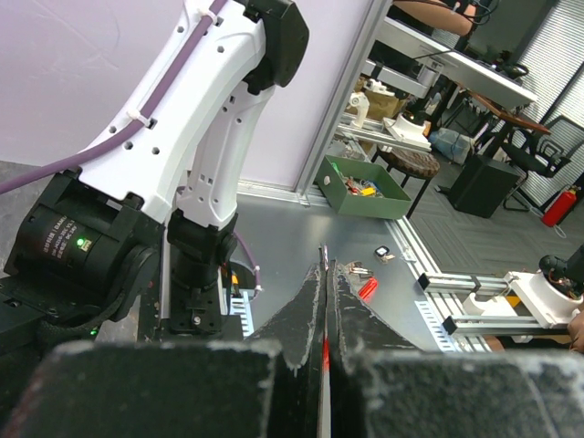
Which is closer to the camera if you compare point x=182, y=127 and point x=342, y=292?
point x=342, y=292
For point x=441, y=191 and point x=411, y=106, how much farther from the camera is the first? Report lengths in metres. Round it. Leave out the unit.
1.8
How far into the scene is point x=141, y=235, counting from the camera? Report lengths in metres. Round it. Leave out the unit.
0.3
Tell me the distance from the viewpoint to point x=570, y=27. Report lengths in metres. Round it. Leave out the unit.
3.6
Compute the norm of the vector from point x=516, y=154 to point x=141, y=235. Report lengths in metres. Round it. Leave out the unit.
3.9
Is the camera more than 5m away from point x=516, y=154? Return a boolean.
False
